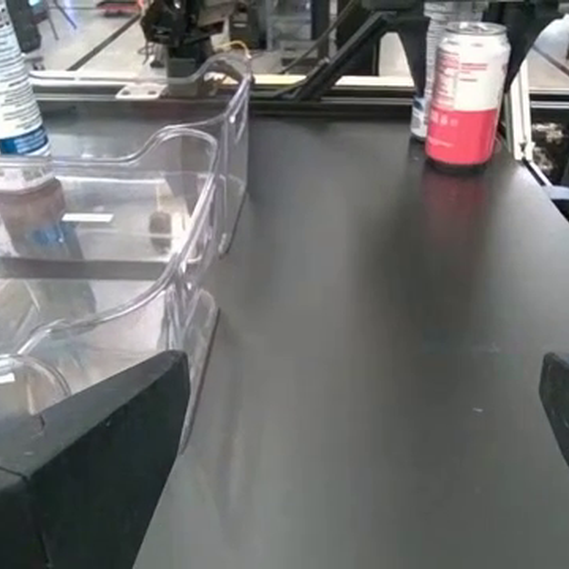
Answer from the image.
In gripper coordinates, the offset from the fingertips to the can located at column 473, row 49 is 0.12 m right, 0.10 m up and 0.39 m forward.
